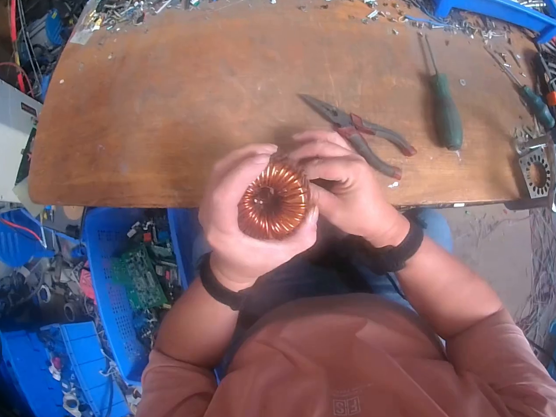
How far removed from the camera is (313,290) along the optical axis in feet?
1.51

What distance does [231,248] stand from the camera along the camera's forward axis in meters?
0.20

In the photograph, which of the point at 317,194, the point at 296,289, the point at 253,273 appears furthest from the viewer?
the point at 296,289

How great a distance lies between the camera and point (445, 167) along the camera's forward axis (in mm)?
304

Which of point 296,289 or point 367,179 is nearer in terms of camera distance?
point 367,179

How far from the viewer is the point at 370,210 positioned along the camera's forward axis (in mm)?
251

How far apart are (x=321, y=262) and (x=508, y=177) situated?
360 millimetres

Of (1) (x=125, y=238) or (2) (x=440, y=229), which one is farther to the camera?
(1) (x=125, y=238)

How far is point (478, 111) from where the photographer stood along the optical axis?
0.30 metres

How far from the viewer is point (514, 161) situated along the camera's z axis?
287 millimetres

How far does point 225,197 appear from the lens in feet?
0.56

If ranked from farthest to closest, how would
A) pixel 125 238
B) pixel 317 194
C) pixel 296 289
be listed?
1. pixel 125 238
2. pixel 296 289
3. pixel 317 194

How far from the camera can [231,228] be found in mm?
186

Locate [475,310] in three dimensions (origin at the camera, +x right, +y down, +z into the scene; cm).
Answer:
(22.5, 12.7, 23.9)

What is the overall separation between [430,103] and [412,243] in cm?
19.7

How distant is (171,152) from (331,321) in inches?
11.57

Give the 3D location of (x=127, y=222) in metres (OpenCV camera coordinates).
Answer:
(-0.684, 0.075, 1.085)

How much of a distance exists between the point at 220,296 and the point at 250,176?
14.2 cm

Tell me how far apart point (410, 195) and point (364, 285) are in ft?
0.68

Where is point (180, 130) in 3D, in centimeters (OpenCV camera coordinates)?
(-13.5, -10.2, 33.9)

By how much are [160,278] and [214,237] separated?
764 millimetres

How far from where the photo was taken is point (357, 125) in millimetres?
304
